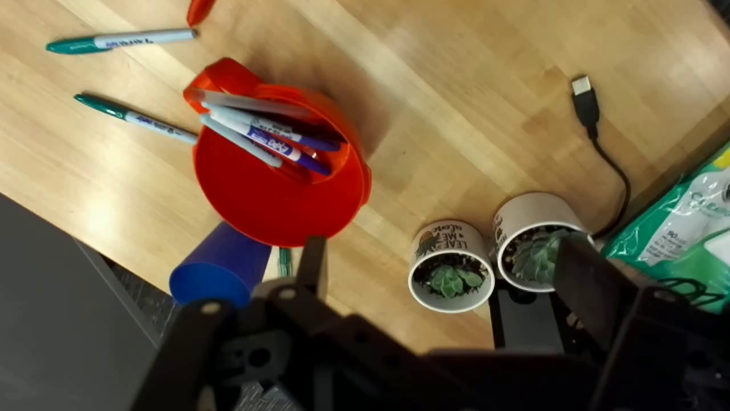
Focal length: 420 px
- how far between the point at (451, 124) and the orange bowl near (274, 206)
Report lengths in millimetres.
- 180 mm.
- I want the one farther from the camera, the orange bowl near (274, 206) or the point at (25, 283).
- The point at (25, 283).
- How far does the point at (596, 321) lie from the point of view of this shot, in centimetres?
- 13.2 cm.
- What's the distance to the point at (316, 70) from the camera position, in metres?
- 0.363 m.
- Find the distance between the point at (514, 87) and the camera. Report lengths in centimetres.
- 35.2 cm.
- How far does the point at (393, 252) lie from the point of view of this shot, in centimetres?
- 45.4 cm.
